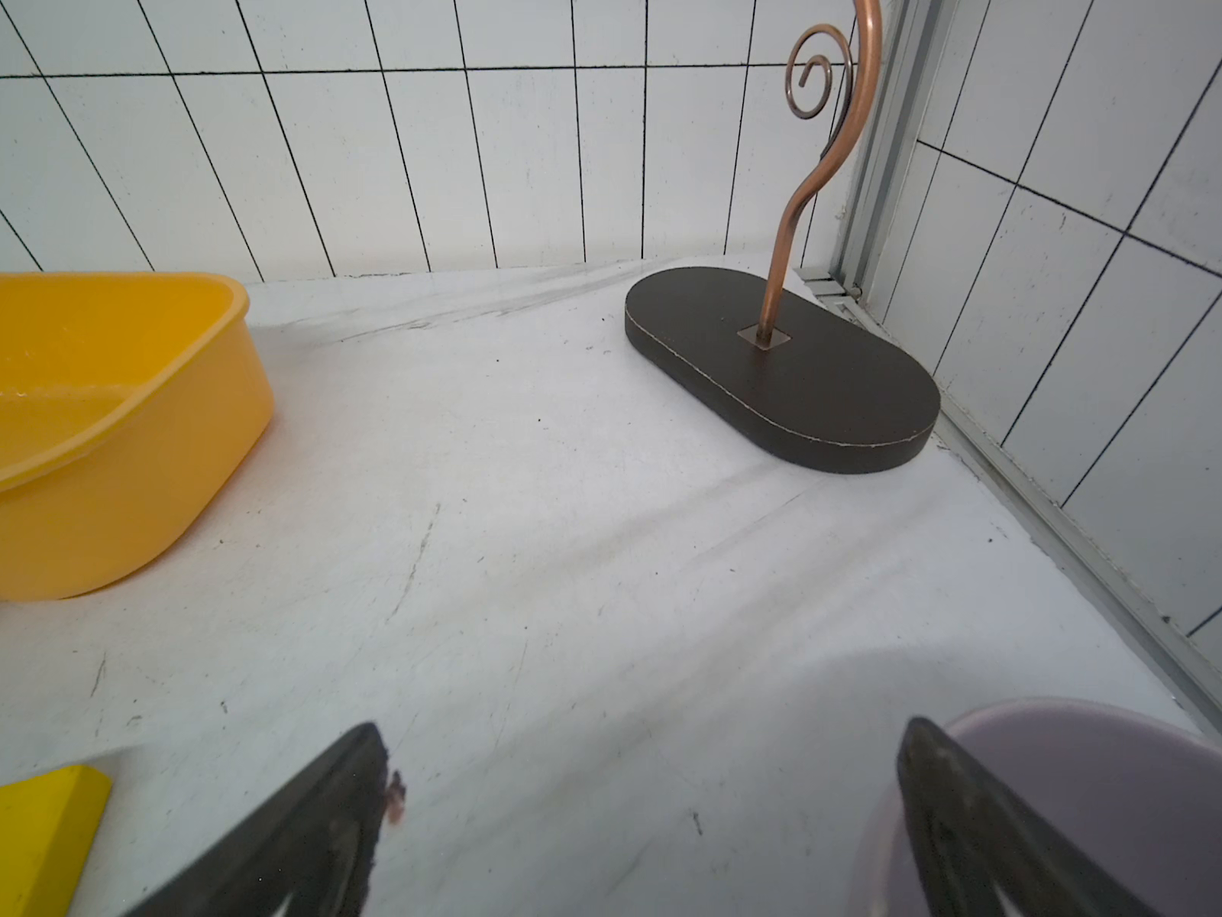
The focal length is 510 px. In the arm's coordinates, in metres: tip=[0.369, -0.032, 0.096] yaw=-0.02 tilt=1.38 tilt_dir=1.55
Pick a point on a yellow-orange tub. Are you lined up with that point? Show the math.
Yellow-orange tub: at (95, 380)
Spot straight below the gripper: (632, 890)
Error right in the image: about -0.316 m
Error up in the image: about 0.212 m
Image right, in the arm's axes = (cos(yaw), sin(yaw)) = (cos(-0.02), sin(-0.02)) = (1.000, -0.020)
Image up, in the arm's axes = (-sin(yaw), cos(yaw)) = (0.020, 1.000)
Move = error right * image right + error up * image up = -0.316 * (1.000, -0.020) + 0.212 * (0.020, 1.000) = (-0.312, 0.218) m
Goal = tip + move = (0.369, -0.032) + (-0.312, 0.218) = (0.057, 0.186) m
Distance to move = sqrt((-0.312)^2 + 0.218^2) = 0.381 m
Lined up (within 0.02 m)? 0.381 >= 0.02, so no
